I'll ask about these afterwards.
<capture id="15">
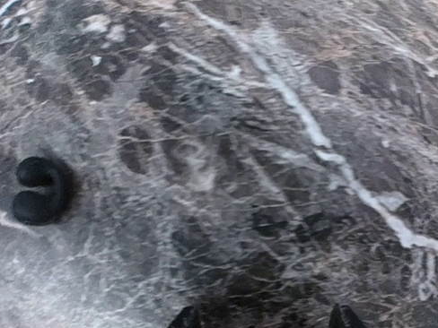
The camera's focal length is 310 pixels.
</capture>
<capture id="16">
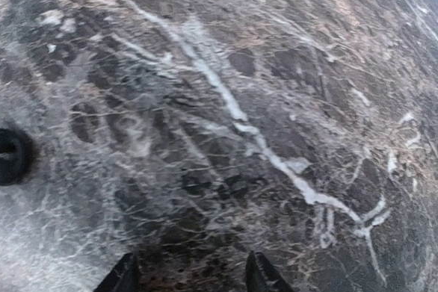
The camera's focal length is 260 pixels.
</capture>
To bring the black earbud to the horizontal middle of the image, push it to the right.
